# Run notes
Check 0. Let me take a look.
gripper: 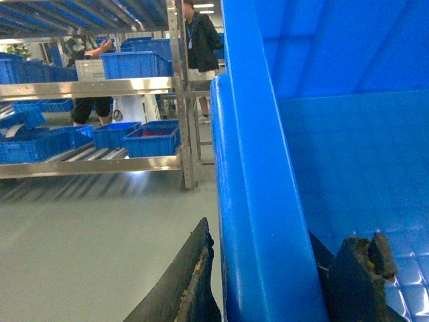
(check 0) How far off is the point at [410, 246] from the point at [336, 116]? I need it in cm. 14
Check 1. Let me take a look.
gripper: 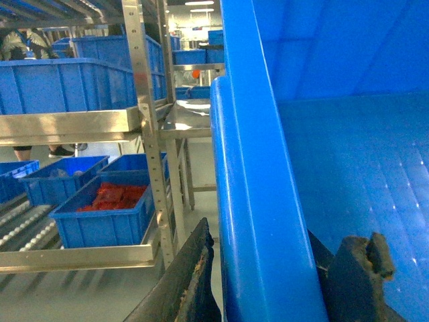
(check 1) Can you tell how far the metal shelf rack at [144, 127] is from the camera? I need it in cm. 98
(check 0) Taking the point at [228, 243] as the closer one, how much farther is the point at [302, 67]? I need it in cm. 17
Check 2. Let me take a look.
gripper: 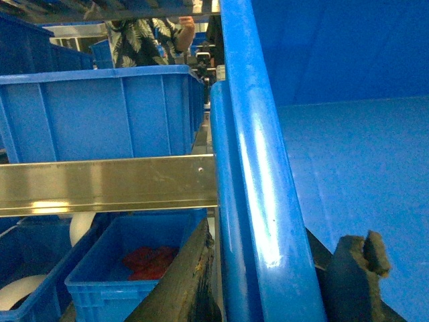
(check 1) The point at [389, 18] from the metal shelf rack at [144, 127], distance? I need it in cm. 88
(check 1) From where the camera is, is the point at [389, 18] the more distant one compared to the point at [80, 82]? nope
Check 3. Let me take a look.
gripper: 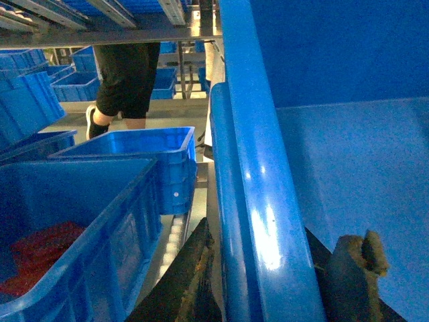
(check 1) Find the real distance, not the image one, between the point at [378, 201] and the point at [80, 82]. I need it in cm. 88
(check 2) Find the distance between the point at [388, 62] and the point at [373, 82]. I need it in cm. 3
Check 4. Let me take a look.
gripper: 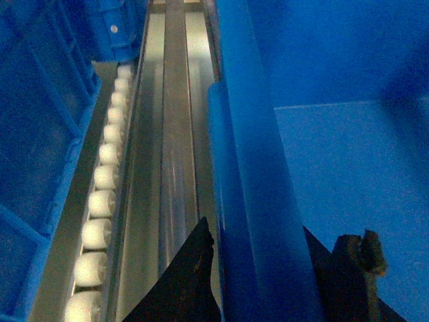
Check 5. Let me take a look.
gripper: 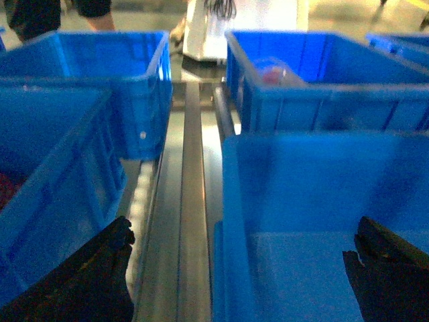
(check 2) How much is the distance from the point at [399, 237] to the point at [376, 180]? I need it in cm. 6
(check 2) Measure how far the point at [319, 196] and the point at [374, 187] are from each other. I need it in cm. 5
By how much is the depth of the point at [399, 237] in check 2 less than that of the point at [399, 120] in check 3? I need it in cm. 5
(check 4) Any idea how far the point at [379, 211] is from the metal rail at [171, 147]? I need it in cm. 22
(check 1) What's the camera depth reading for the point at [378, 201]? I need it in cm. 24
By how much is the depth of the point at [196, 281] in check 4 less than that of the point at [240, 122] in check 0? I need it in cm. 2
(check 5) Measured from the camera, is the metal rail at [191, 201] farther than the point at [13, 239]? yep
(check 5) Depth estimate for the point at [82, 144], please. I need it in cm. 30
